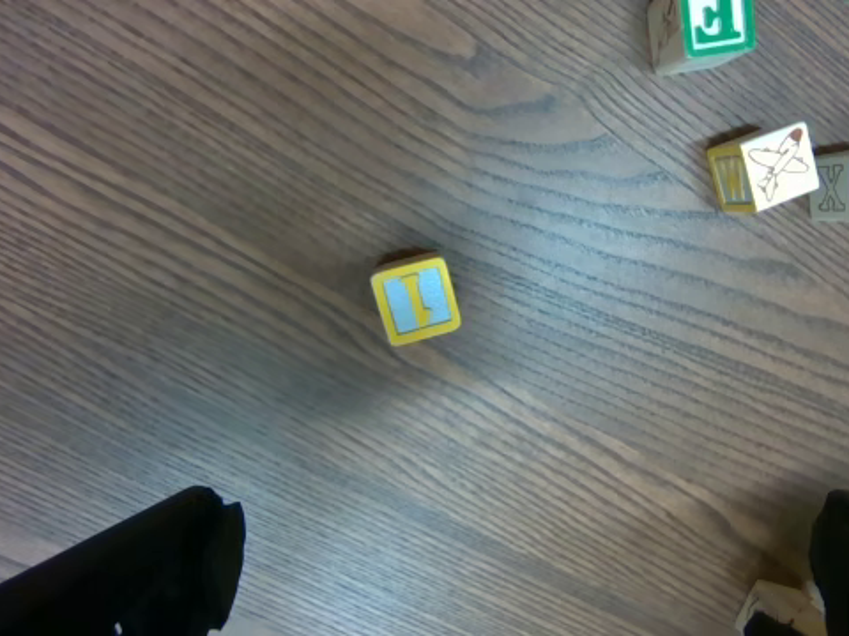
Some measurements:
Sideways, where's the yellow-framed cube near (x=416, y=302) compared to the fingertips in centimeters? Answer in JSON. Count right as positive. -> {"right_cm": -3.5}
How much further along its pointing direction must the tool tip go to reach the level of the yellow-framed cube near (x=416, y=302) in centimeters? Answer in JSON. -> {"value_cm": 13.5}
